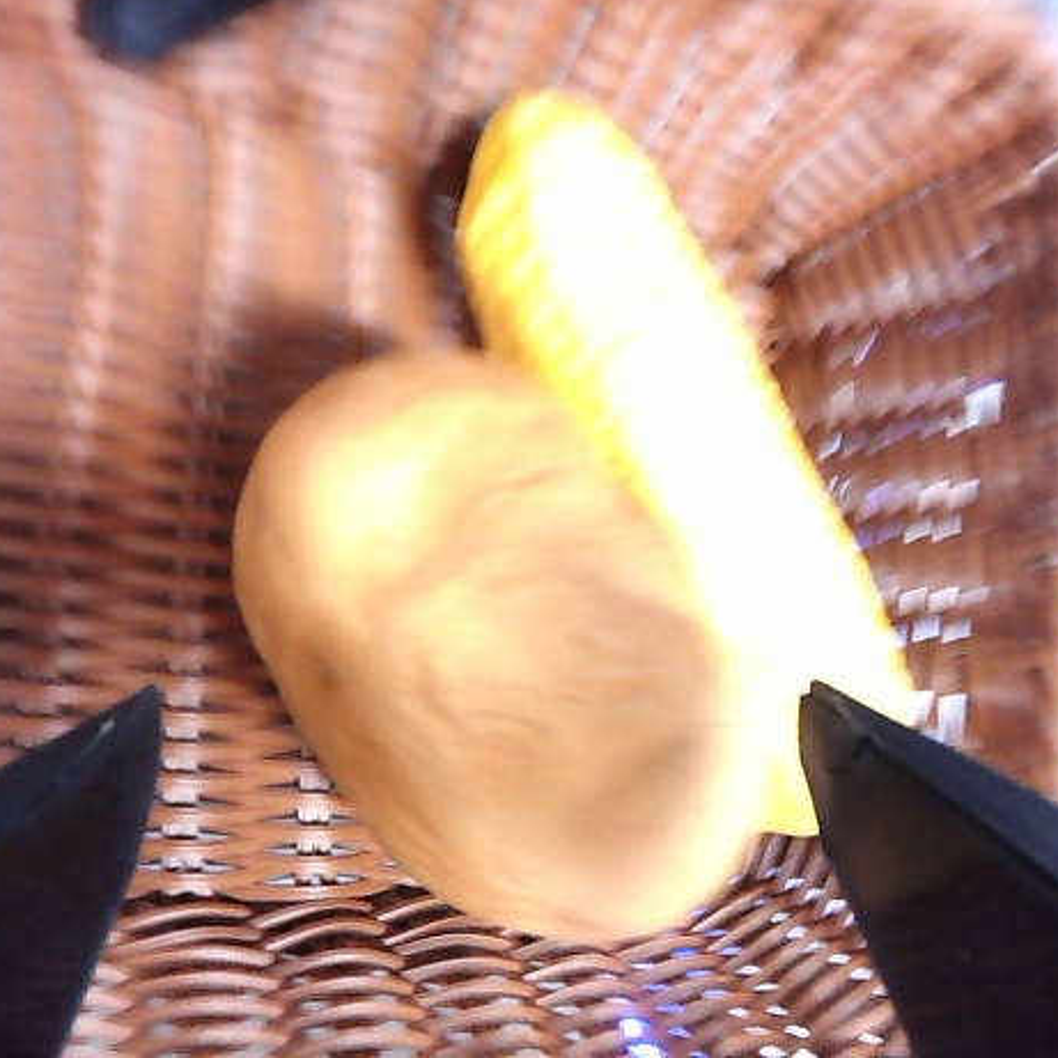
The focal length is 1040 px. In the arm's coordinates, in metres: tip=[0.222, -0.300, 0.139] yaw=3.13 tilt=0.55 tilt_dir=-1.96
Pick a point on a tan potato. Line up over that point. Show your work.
Tan potato: at (473, 623)
Going straight down, the gripper lands at: (453, 713)
Offset right in the image ≈ 0.003 m
Offset up in the image ≈ 0.013 m
Image right, in the arm's axes = (cos(yaw), sin(yaw)) = (cos(3.13), sin(3.13)) = (-1.000, 0.012)
Image up, in the arm's axes = (-sin(yaw), cos(yaw)) = (-0.012, -1.000)
Move = offset right · image right + offset up · image up = 0.003 · (-1.000, 0.012) + 0.013 · (-0.012, -1.000) = (-0.003, -0.013) m
Target = tip + move = (0.222, -0.300) + (-0.003, -0.013) = (0.219, -0.313) m
Length of the move = √((-0.003)² + (-0.013)²) = 0.013 m
Lined up already (within 0.02 m)? 0.013 < 0.02, so yes
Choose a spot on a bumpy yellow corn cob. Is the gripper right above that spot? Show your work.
Bumpy yellow corn cob: at (590, 278)
Going straight down, the gripper lands at: (453, 713)
Offset right in the image ≈ 0.031 m
Offset up in the image ≈ 0.078 m
Image right, in the arm's axes = (cos(yaw), sin(yaw)) = (cos(3.13), sin(3.13)) = (-1.000, 0.012)
Image up, in the arm's axes = (-sin(yaw), cos(yaw)) = (-0.012, -1.000)
Move = offset right · image right + offset up · image up = 0.031 · (-1.000, 0.012) + 0.078 · (-0.012, -1.000) = (-0.032, -0.078) m
Target = tip + move = (0.222, -0.300) + (-0.032, -0.078) = (0.190, -0.378) m
Length of the move = √((-0.032)² + (-0.078)²) = 0.084 m
Lined up (within 0.02 m)? 0.084 ≥ 0.02, so no
